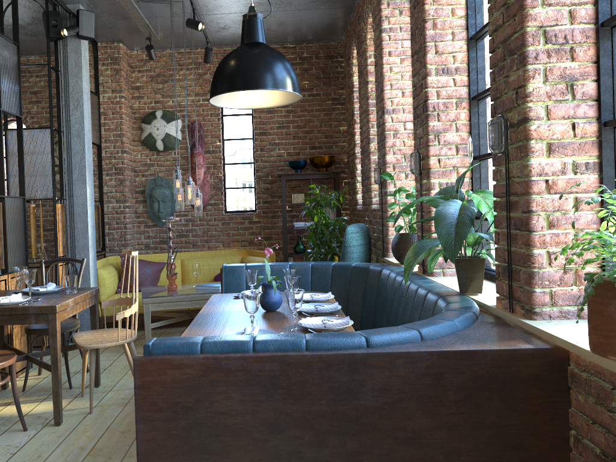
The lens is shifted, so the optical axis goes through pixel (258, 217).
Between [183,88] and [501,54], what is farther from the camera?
[183,88]

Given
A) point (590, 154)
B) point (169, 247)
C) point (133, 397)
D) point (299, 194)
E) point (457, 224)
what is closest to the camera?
point (590, 154)

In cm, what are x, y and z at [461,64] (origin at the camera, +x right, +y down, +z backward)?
(117, -89, -306)

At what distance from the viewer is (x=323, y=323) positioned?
255cm

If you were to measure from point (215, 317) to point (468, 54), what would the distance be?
2.07m

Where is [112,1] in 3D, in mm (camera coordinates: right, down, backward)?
(-1412, -2096, -5147)

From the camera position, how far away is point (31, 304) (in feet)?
10.5

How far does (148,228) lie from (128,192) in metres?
0.56

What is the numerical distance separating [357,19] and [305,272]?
9.41ft

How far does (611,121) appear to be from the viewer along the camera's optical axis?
1.79 m

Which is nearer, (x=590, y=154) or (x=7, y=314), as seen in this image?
(x=590, y=154)

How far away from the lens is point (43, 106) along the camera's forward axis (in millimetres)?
6741

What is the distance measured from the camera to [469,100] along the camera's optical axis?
10.0ft

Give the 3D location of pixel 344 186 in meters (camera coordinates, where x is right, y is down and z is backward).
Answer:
(1.09, -0.39, -6.62)

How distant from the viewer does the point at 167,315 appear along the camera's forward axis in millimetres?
5263

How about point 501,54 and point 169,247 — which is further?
point 169,247

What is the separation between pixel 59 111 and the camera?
17.1 ft

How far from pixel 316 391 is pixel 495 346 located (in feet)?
1.90

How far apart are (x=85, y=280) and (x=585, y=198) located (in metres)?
4.46

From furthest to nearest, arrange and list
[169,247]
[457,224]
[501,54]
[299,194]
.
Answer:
[299,194] → [169,247] → [457,224] → [501,54]

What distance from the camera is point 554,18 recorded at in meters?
1.84

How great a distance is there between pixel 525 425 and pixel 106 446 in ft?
6.99
